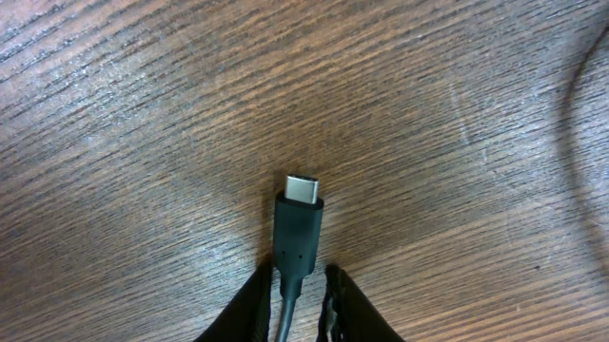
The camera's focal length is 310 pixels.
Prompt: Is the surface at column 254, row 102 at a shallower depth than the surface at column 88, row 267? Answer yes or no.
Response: Yes

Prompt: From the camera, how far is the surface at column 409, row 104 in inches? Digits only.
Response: 2.8

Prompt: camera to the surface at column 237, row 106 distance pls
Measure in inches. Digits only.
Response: 2.8

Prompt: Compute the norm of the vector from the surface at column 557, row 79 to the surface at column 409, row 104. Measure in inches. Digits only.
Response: 1.3

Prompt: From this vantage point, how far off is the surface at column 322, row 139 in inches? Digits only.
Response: 3.0

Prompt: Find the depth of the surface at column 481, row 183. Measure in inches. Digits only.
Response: 3.2

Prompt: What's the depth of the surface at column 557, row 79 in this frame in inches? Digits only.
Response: 2.8

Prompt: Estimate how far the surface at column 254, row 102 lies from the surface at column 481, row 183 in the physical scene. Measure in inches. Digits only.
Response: 2.5

